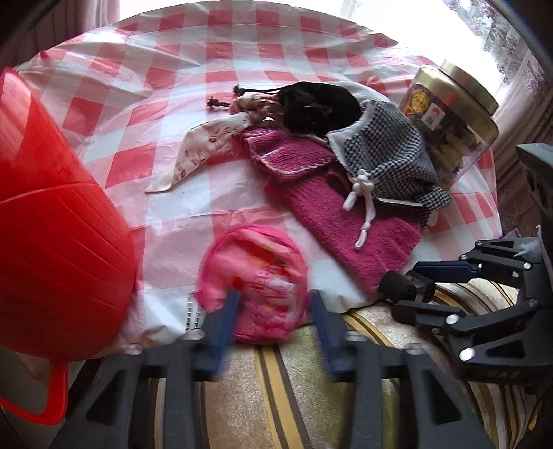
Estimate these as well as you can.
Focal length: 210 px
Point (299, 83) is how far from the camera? roughly 18.7 cm
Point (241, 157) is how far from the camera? roughly 19.0 cm
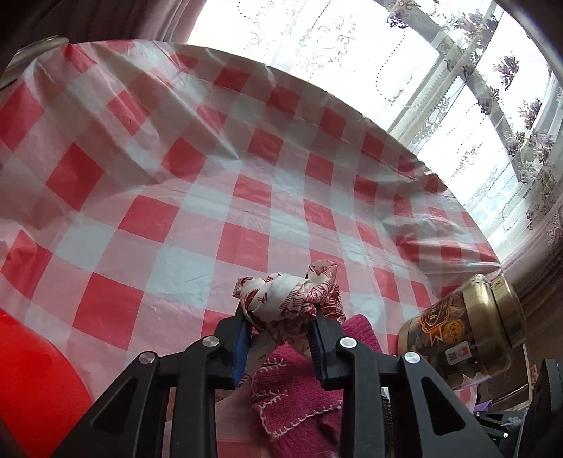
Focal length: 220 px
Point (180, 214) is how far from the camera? roughly 22.8 cm
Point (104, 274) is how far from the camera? roughly 14.7 cm
